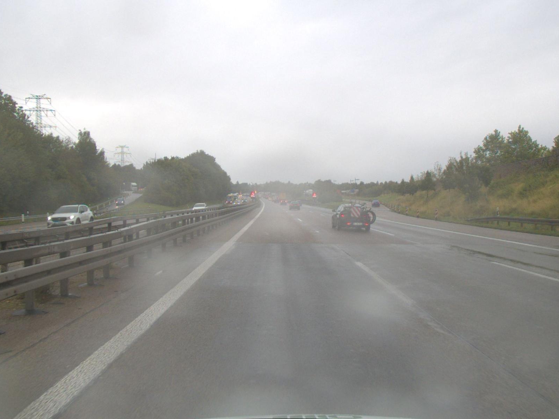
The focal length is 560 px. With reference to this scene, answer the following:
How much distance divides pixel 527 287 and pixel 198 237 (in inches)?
567

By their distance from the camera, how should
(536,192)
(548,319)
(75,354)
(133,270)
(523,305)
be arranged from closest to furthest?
(75,354) → (548,319) → (523,305) → (133,270) → (536,192)

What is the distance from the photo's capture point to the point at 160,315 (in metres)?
7.53

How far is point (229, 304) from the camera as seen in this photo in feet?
27.1

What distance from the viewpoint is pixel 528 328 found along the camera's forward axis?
6607mm

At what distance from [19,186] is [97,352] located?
7750cm

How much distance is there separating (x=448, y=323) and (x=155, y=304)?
412cm

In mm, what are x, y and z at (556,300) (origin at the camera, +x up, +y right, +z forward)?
(-1313, 4211, 8516)

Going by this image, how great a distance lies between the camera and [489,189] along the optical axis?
57668 mm

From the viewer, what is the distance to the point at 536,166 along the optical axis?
169 ft

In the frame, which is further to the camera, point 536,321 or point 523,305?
point 523,305

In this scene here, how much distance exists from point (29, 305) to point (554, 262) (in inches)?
463

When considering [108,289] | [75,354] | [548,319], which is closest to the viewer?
[75,354]

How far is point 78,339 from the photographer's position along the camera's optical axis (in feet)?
20.4

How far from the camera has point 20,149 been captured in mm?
74516

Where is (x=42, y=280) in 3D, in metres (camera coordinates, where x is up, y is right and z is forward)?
(-0.92, -3.22, 7.72)

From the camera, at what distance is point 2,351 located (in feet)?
19.1

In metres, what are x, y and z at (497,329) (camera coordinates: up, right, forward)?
(-1.37, 2.62, 6.73)

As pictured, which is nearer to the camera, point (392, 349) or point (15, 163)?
point (392, 349)

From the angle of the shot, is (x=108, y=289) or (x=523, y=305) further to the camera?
(x=108, y=289)

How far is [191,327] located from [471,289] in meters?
5.01

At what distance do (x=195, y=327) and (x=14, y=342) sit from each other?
1.96 metres

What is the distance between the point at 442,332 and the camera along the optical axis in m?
6.40
